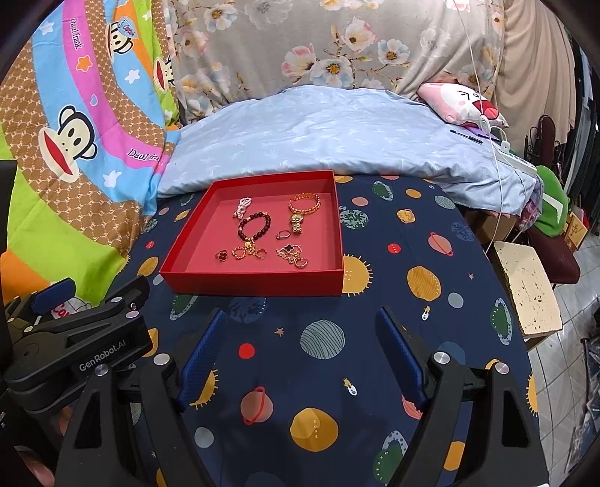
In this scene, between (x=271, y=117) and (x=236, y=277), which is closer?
(x=236, y=277)

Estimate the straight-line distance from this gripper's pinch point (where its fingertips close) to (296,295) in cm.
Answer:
15.3

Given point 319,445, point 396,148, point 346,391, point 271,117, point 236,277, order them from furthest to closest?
point 271,117, point 396,148, point 236,277, point 346,391, point 319,445

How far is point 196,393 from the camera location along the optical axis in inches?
2.72

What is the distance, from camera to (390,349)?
9.1 centimetres

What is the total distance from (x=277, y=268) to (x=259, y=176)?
0.203 metres

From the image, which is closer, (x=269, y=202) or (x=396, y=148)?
(x=269, y=202)

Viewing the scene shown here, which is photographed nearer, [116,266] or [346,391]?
[346,391]

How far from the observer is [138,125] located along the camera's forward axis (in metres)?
0.543

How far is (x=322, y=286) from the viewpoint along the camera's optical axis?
10.50 inches

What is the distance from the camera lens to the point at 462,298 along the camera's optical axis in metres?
0.254

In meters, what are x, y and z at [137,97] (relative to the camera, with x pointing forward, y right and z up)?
(0.529, -0.584, 0.553)

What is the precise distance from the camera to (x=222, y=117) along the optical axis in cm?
87.0

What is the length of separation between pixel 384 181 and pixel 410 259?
22.0cm

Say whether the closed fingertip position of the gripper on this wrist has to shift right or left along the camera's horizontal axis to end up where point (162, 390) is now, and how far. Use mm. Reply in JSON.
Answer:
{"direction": "left", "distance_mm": 46}

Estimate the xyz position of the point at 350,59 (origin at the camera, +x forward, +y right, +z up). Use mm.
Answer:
(828, 238, 942)

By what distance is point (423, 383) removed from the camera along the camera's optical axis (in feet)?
0.203

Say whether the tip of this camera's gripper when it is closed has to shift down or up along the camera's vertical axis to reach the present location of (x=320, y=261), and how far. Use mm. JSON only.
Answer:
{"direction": "up", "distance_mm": 23}

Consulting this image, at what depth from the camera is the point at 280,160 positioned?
0.492 meters

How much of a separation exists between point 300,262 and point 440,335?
0.689ft

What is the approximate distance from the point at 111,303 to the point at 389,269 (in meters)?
0.305

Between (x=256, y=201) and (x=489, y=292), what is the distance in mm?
437

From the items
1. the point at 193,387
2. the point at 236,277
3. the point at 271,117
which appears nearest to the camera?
the point at 193,387

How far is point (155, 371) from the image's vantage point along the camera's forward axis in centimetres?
6.2

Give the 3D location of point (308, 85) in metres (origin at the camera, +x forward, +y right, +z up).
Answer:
(0.964, 0.036, 0.848)

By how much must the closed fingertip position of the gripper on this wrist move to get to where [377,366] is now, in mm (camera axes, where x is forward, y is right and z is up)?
(87, 79, -84)

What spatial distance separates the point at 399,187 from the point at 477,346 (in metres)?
0.346
